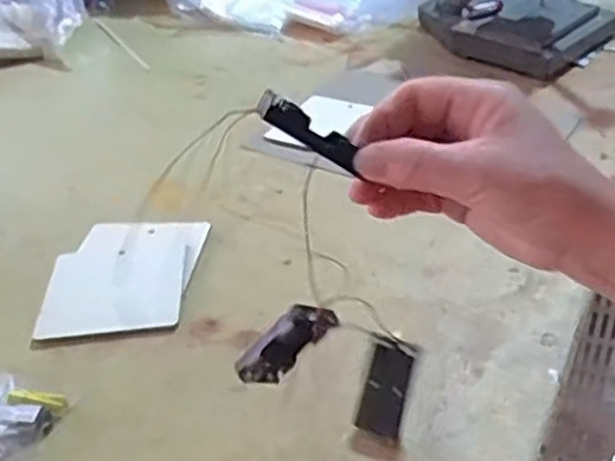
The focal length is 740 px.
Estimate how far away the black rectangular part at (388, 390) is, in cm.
44.0
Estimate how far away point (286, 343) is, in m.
0.398
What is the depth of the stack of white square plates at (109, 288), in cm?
56.5
